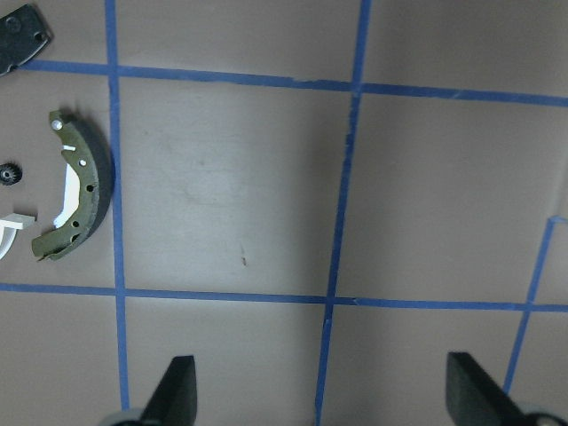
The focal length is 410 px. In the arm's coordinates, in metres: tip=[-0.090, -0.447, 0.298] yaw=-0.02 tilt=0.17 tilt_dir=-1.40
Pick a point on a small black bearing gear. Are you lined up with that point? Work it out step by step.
Small black bearing gear: pixel (11, 172)
Going straight down, the gripper lands at: (288, 192)
Error right in the picture ≈ -0.291 m
Error up in the picture ≈ 0.027 m
Picture right, in the arm's axes = (cos(yaw), sin(yaw)) = (cos(-0.02), sin(-0.02)) = (1.000, -0.020)
Picture up, in the arm's axes = (-sin(yaw), cos(yaw)) = (0.020, 1.000)
Move = error right * picture right + error up * picture up = -0.291 * (1.000, -0.020) + 0.027 * (0.020, 1.000) = (-0.290, 0.033) m
New position = tip + move = (-0.090, -0.447) + (-0.290, 0.033) = (-0.380, -0.414) m
Length of the move = sqrt((-0.290)^2 + 0.033^2) = 0.292 m
Lined up (within 0.02 m)? 0.292 >= 0.02, so no
